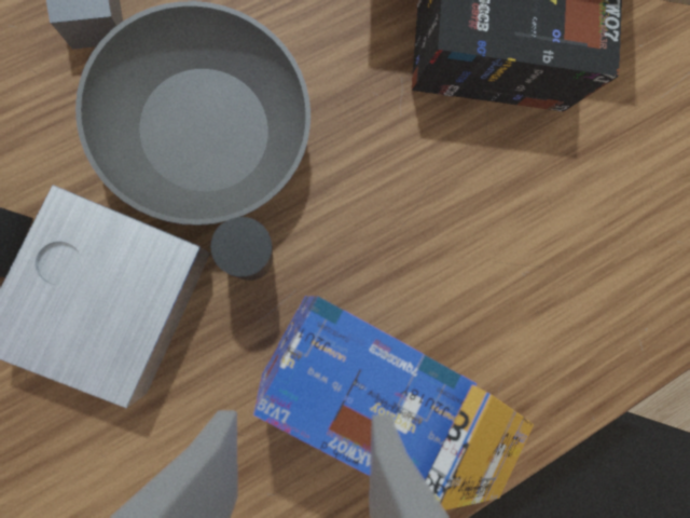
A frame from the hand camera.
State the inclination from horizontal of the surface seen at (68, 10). 0 degrees
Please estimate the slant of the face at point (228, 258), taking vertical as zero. 90 degrees
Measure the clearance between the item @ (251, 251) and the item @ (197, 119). 4 mm
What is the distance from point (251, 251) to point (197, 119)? 100 mm
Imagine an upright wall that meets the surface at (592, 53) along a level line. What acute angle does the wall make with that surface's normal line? 0 degrees
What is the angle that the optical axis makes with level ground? 81 degrees
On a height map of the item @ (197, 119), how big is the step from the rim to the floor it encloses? 28 mm
